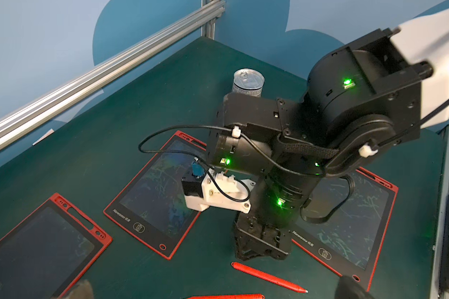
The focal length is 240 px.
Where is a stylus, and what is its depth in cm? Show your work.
Position in the image: (248, 269)
Edge pixels: (231, 263), (307, 292)
Span in the image = sqrt((307 - 231)**2 + (292 - 263)**2) = 81 px
True span ~ 11.8 cm
Distance from the camera = focal length * true span / span in the image = 240 * 11.8 / 81 = 35.0 cm
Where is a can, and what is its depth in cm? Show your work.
Position in the image: (248, 79)
Edge pixels: (233, 78), (263, 84)
Span in the image = sqrt((263 - 233)**2 + (84 - 78)**2) = 31 px
True span ~ 6.9 cm
Distance from the camera = focal length * true span / span in the image = 240 * 6.9 / 31 = 53.4 cm
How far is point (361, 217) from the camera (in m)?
0.434
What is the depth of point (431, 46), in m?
0.179
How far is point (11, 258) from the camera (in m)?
0.359
